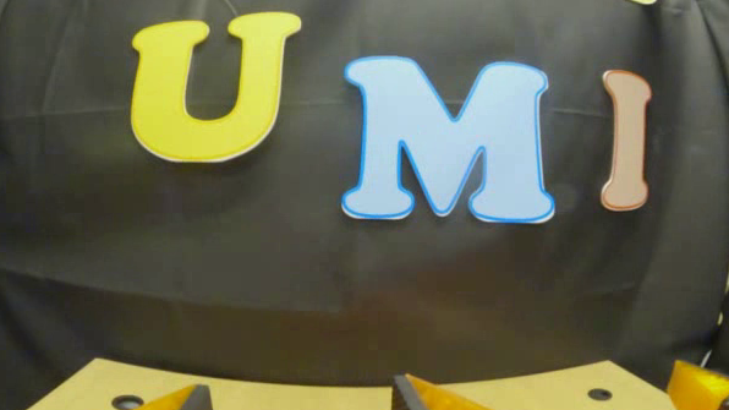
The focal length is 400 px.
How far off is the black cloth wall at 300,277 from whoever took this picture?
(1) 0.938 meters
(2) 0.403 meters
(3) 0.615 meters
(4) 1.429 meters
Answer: 3
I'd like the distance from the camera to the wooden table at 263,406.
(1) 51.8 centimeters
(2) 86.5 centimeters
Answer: 1
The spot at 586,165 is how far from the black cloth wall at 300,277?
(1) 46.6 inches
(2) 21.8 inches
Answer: 2
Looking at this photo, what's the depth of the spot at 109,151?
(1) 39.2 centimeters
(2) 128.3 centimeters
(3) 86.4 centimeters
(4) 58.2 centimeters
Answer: 4
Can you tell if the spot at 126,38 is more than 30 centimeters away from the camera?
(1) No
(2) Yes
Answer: 2
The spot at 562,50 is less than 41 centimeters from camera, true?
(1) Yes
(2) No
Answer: 2
